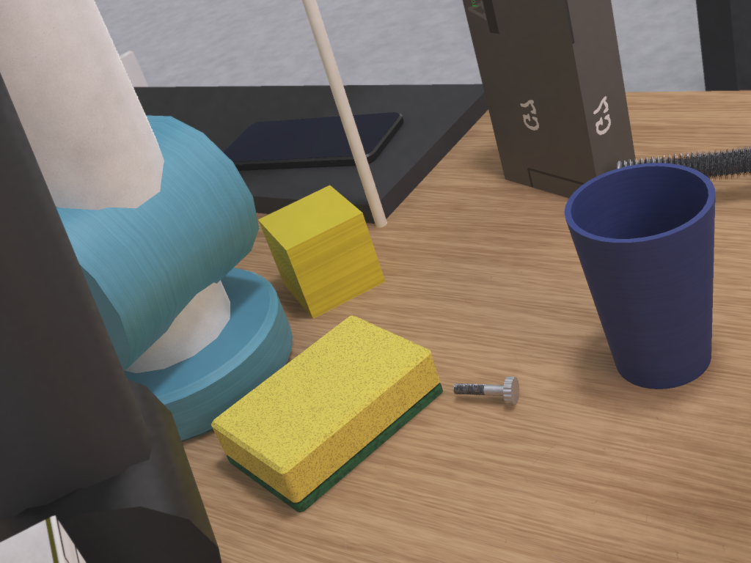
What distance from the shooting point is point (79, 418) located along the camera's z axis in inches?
11.41

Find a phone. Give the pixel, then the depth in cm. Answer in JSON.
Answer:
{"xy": [310, 142], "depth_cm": 79.3}

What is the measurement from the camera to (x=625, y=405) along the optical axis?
0.490 metres

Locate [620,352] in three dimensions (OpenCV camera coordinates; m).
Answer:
(0.120, 0.035, 0.491)

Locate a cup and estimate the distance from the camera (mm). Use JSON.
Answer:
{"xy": [650, 272], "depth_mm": 444}

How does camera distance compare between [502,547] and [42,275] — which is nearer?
[42,275]

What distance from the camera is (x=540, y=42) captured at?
1.966 ft

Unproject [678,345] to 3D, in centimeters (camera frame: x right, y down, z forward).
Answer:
(14.4, 3.0, 47.3)

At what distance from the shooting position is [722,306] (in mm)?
531

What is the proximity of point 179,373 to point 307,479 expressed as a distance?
0.374ft

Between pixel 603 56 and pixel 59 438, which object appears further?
pixel 603 56

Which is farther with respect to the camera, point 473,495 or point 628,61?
point 628,61

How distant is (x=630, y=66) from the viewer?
284.0 cm

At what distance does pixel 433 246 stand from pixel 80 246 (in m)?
0.247

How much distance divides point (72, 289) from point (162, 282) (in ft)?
0.792

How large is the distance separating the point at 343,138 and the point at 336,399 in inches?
12.69

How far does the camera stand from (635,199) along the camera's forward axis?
1.614ft

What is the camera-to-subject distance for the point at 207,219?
54.6 centimetres

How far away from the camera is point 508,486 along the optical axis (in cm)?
46.8
